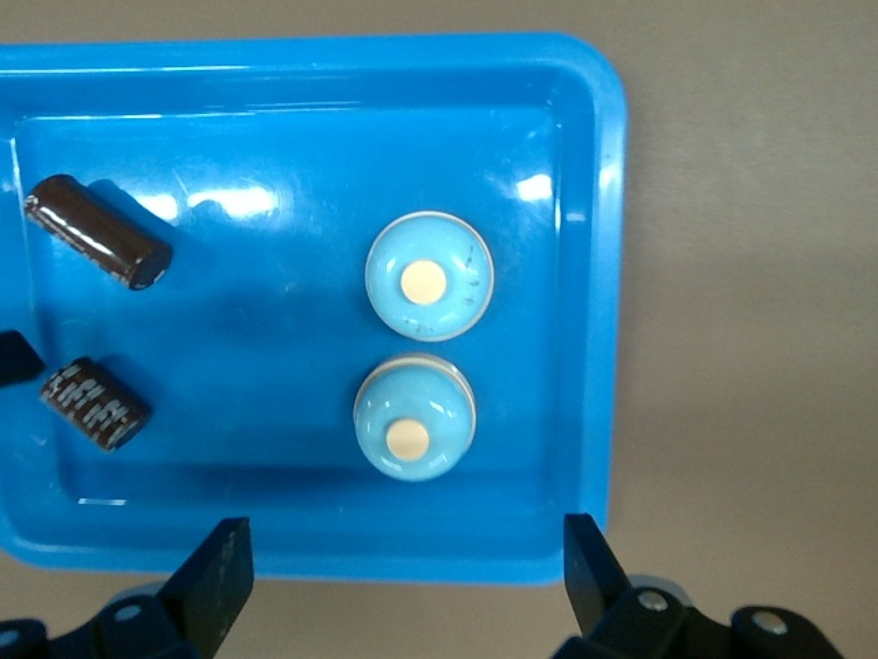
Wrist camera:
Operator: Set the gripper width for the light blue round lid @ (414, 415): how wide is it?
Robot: That'd be about 59 mm.
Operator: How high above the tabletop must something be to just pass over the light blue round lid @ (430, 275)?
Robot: It reaches 46 mm.
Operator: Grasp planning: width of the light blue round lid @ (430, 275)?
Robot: It's about 60 mm across.
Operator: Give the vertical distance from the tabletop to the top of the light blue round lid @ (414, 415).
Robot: Its top is 46 mm up.
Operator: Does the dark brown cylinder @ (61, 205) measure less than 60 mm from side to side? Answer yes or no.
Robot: Yes
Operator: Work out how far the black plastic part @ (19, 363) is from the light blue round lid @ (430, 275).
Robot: The distance is about 220 mm.
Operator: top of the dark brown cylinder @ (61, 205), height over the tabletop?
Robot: Its top is 33 mm up.
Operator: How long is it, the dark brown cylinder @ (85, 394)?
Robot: Approximately 49 mm.
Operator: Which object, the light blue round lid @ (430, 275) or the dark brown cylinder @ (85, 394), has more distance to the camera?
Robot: It would be the dark brown cylinder.
